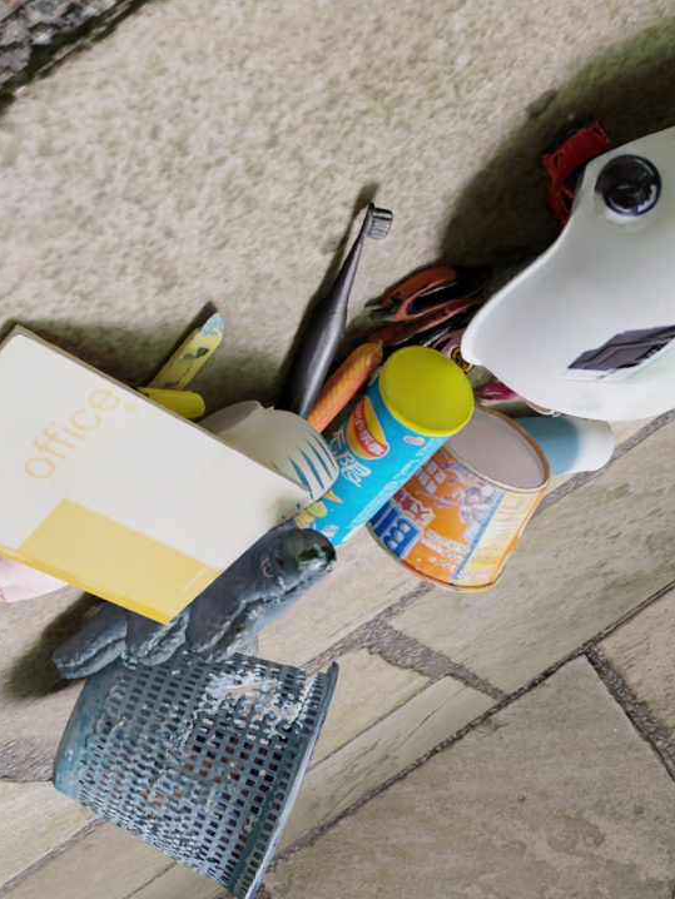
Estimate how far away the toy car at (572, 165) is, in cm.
78.0
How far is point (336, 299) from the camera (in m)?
0.742
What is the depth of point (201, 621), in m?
0.808
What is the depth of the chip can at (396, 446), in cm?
88.1
